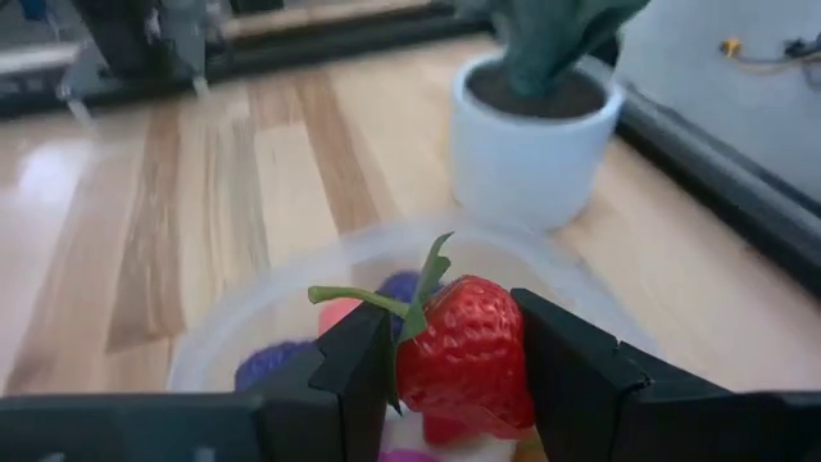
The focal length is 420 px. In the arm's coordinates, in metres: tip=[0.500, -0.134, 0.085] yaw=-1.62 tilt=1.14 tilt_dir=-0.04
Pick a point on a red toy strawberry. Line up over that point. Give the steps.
Red toy strawberry: at (465, 356)
Spot straight below the gripper: (453, 305)
Gap right in the picture ≈ 0.001 m
Gap up in the picture ≈ -0.021 m
Picture right, in the arm's axes = (cos(yaw), sin(yaw)) = (cos(-1.62), sin(-1.62)) = (-0.049, -0.999)
Picture up, in the arm's axes = (-sin(yaw), cos(yaw)) = (0.999, -0.049)
Move = gap right × picture right + gap up × picture up = 0.001 × (-0.049, -0.999) + (-0.021) × (0.999, -0.049) = (-0.021, 0.000) m
Goal = tip + move = (0.500, -0.134) + (-0.021, 0.000) = (0.479, -0.134) m
Length of the move = √((-0.021)² + 0.000²) = 0.021 m
Already lined up (within 0.02 m)? 0.021 ≥ 0.02, so no
